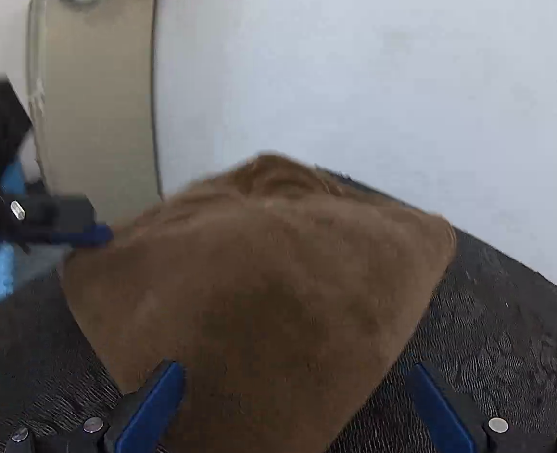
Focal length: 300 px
1. Camera distance of point <163, 32> in m?
0.785 metres.
2. Find the depth of point <410, 356>. Give it in m.
0.227 metres.
3. What's the distance to point <488, 349> from the camera position in m?
0.232 metres.
4. what's the real distance point <415, 123> to point <397, 150>
Give it in m.
0.063 metres.
